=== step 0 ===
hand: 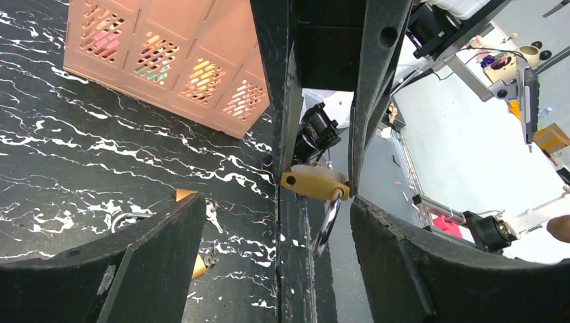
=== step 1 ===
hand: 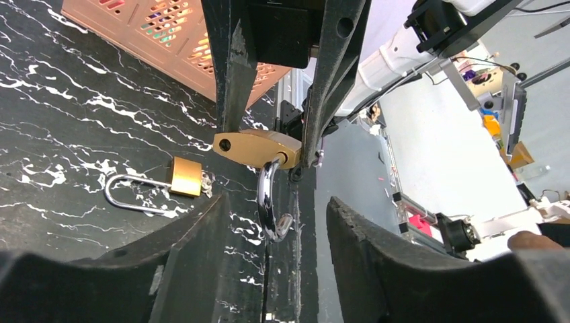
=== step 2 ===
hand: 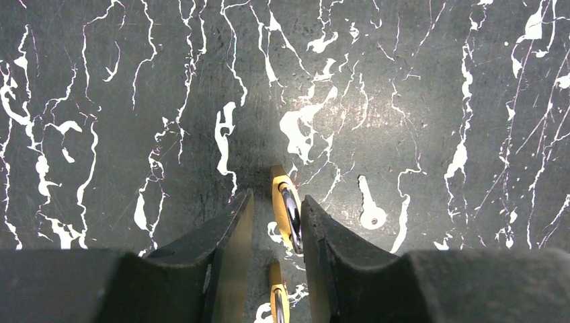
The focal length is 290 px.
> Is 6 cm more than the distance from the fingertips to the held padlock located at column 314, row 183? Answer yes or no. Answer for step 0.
yes
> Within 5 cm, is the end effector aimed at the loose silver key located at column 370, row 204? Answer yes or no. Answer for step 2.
no
